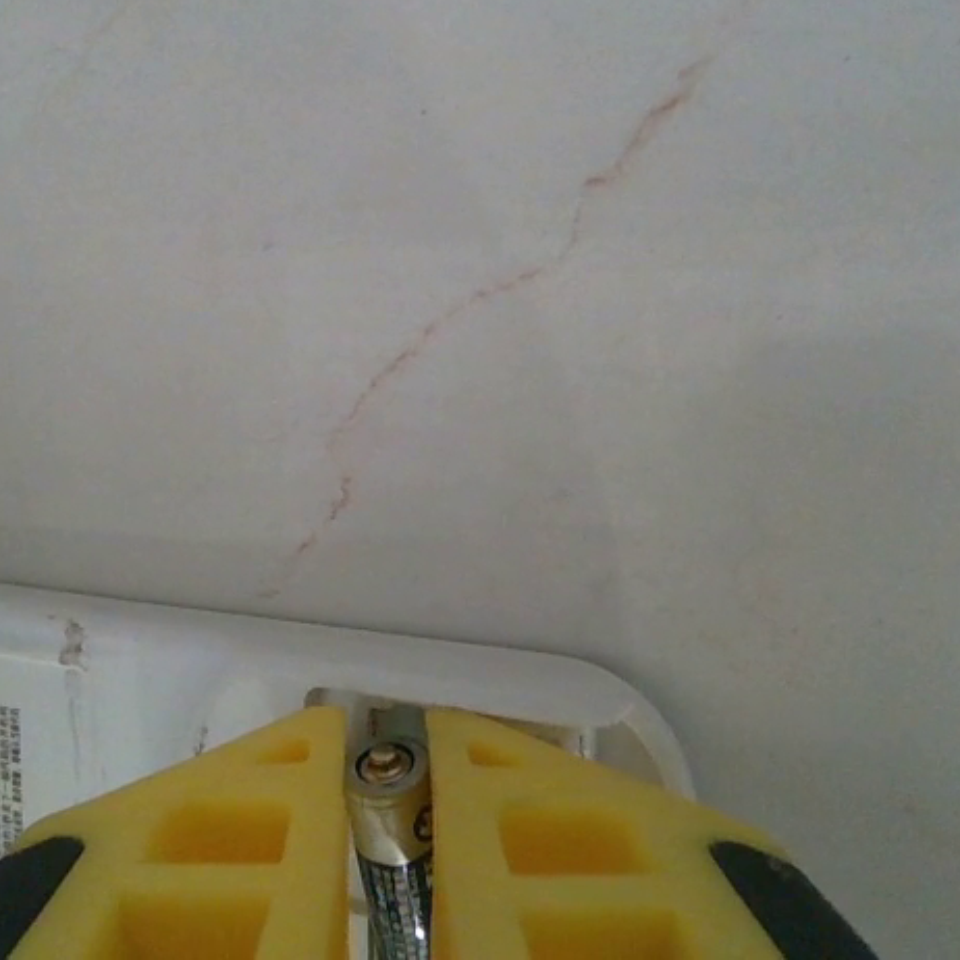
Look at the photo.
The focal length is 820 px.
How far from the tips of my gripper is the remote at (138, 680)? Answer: approximately 3.7cm
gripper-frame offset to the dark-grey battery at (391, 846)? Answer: left by 0.0cm, down by 0.3cm and back by 1.0cm
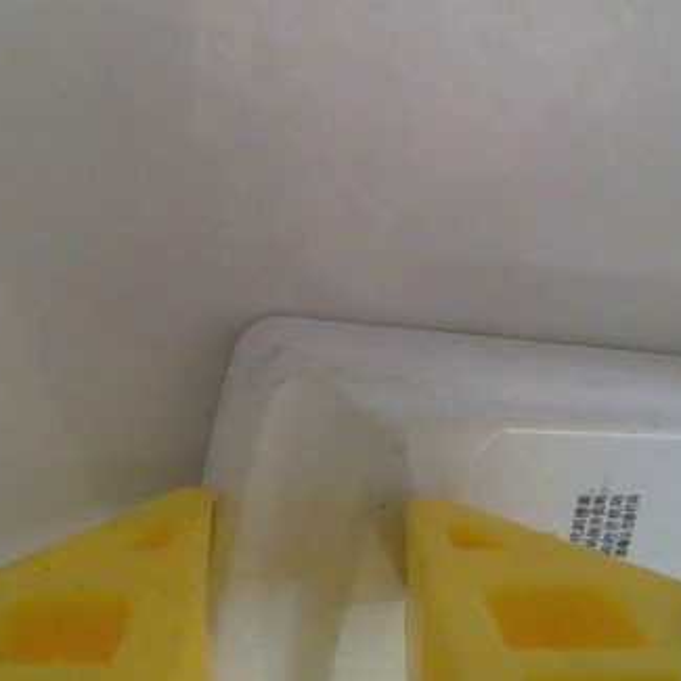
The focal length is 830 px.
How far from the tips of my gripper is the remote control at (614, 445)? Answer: approximately 3.7cm
